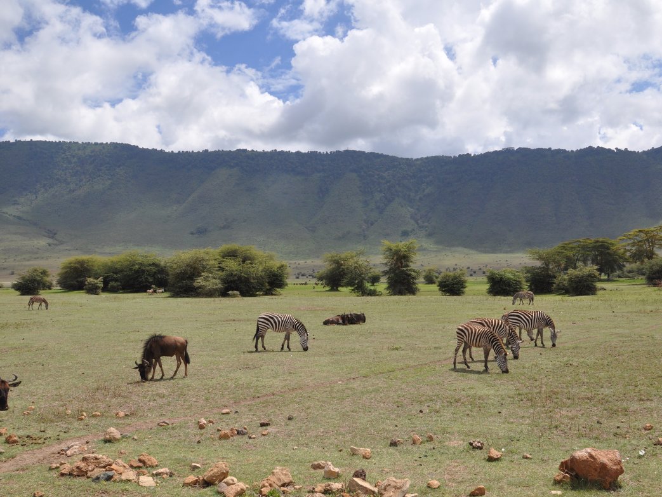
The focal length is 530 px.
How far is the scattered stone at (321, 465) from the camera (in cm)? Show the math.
Endpoints: (310, 466), (332, 463)
Physical size ≈ 34.2 cm
Apparent size = √((332 - 310)² + (466 - 463)²) = 22 px
Distance from the camera = focal length × physical size / apparent size = 530 × 34.2 / 22 = 823.9 cm
